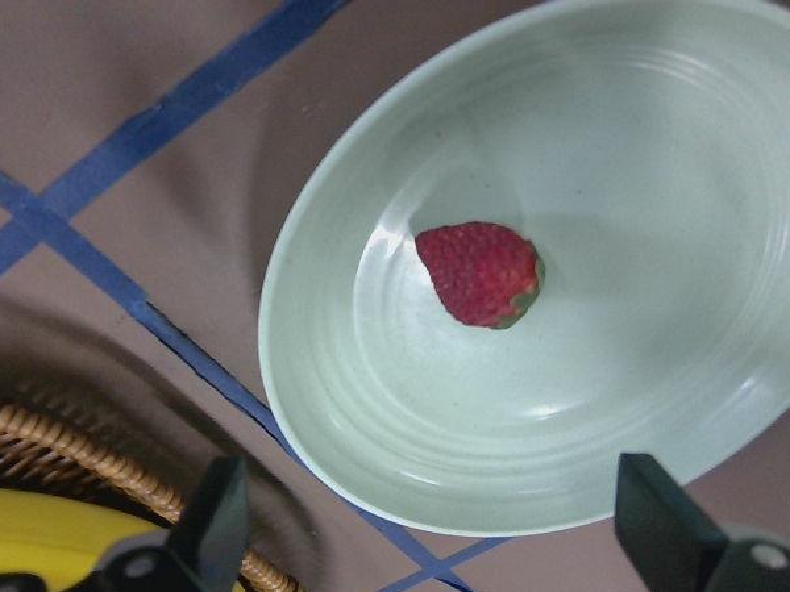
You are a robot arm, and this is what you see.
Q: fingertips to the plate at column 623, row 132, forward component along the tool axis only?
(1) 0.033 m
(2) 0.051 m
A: (1)
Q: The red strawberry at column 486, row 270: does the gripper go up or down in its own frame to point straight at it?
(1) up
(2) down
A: (1)
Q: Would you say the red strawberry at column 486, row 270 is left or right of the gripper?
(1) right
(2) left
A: (1)
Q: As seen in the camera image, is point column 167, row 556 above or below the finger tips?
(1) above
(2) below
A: (2)
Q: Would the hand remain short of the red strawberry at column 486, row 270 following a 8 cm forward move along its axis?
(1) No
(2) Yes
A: (1)
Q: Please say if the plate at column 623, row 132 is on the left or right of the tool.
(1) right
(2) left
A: (1)
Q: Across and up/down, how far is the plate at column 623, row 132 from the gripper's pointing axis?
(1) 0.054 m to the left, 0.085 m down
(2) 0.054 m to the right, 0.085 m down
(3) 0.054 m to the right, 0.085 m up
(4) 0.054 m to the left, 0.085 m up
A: (3)
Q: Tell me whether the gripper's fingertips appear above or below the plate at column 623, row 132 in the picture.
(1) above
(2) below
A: (2)
